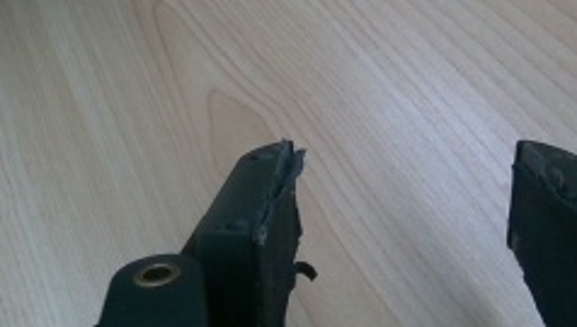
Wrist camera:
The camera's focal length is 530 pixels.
### what is distance of the surface at 25,35 to the camera
[millimeters]
Depth: 244 mm.

### depth of the surface at 515,291
[millimeters]
I'd say 138 mm.

### Verify: the surface at 360,216 has smaller depth from the camera than the surface at 52,241. Answer yes or no.
Yes

